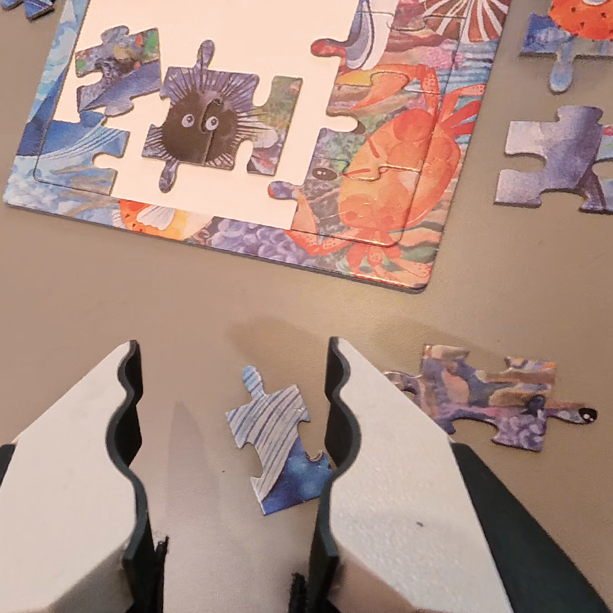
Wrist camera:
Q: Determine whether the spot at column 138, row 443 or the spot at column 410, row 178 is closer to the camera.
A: spot at column 138, row 443
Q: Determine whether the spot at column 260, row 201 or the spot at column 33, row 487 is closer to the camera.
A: spot at column 33, row 487
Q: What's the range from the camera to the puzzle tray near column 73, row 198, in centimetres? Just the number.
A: 22.2
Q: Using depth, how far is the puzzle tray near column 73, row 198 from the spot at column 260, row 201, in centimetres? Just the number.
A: 9.7
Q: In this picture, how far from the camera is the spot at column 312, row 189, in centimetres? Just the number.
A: 21.2
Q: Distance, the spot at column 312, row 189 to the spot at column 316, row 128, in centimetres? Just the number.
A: 2.9
